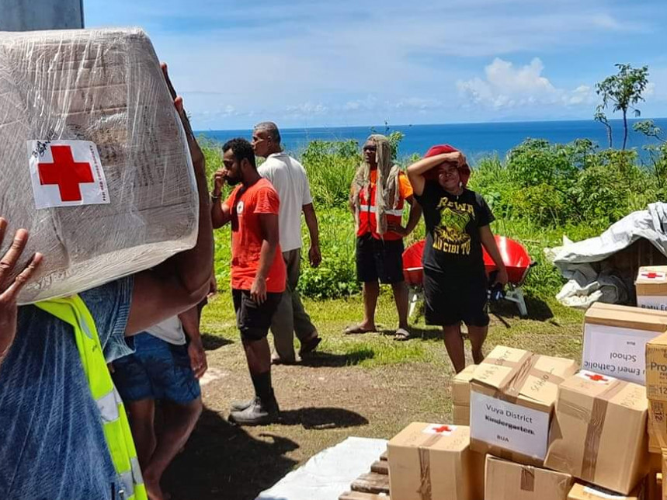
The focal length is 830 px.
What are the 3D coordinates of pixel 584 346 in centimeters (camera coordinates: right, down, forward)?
(90, 35, 309)

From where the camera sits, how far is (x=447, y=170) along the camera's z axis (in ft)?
16.1

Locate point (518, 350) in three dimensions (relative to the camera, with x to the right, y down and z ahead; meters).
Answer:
(0.70, 0.39, 3.26)

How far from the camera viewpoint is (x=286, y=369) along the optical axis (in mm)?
6094

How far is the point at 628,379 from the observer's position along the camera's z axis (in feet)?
9.76

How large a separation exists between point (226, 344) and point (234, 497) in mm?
2766

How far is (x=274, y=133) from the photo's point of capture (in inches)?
227

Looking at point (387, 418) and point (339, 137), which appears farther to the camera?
point (339, 137)

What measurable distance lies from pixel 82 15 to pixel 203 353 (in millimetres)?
2064

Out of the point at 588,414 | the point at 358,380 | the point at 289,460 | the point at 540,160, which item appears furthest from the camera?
the point at 540,160

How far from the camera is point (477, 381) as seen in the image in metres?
2.90

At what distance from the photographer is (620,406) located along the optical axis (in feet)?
8.89

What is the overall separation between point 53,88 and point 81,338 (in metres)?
0.46

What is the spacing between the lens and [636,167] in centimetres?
1044

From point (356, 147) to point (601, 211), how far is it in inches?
301

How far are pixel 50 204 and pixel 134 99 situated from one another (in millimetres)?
260

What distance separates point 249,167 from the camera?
16.2 ft

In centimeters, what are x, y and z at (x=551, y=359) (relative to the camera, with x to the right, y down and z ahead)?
(80, 41, 317)

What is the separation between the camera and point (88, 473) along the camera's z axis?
1501 mm

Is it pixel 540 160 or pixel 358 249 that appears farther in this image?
pixel 540 160

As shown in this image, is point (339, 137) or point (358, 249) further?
point (339, 137)

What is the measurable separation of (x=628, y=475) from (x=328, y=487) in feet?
5.45

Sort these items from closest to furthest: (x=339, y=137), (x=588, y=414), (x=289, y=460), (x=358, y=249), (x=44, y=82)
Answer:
(x=44, y=82) < (x=588, y=414) < (x=289, y=460) < (x=358, y=249) < (x=339, y=137)
